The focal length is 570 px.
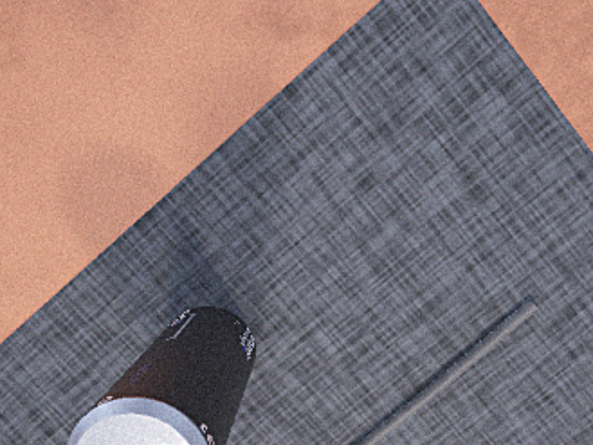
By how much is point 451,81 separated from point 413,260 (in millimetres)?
96

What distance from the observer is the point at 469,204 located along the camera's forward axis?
1.017ft

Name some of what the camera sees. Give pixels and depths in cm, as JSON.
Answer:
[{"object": "can", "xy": [164, 409], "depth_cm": 19.3}]

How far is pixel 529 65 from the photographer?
30.2 cm

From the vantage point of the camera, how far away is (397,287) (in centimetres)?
31.7

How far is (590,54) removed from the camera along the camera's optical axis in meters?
0.30

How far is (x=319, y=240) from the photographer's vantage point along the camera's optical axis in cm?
31.7

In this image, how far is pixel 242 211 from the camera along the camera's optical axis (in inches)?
12.48

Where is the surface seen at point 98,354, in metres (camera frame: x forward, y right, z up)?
(0.331, -0.116, -0.077)

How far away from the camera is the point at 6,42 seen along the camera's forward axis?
12.41 inches

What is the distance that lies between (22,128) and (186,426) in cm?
20.7

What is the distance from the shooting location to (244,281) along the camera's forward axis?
321 mm

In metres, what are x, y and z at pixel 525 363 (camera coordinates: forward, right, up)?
(0.318, 0.131, -0.081)

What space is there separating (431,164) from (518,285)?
83mm
